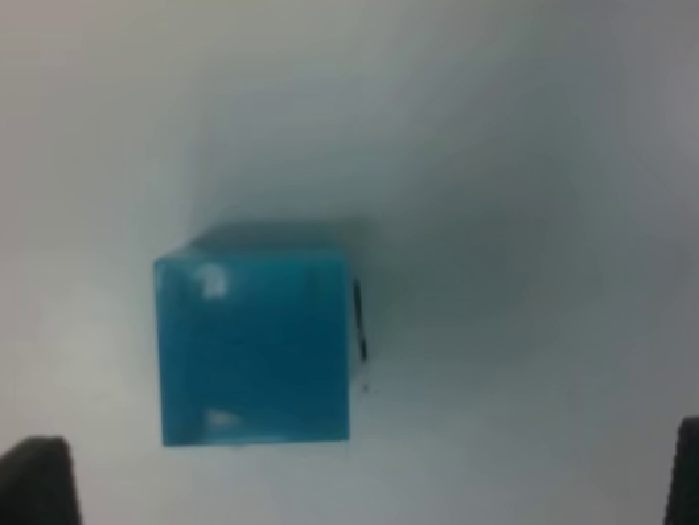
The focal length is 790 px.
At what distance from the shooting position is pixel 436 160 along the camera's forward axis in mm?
202

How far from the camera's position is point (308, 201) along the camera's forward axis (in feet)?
0.662

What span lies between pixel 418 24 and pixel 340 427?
10.2cm

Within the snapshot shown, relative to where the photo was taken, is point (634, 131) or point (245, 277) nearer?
point (245, 277)

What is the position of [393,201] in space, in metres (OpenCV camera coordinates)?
(0.011, -0.015, 0.202)

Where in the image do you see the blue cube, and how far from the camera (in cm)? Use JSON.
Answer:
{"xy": [254, 351], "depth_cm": 16.1}

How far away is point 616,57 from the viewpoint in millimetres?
201

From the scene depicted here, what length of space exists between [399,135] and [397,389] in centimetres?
6.5

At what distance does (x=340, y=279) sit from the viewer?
160 mm

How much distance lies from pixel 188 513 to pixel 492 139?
123 mm

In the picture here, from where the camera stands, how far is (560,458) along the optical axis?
206 millimetres

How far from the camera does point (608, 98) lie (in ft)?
0.662

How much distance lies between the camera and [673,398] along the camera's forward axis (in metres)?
0.206

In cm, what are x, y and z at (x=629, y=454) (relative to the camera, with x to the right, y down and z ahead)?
(7.2, 4.9, 20.7)

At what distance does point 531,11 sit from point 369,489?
0.127 meters

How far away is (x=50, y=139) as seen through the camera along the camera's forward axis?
0.199m

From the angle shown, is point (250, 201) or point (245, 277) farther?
point (250, 201)
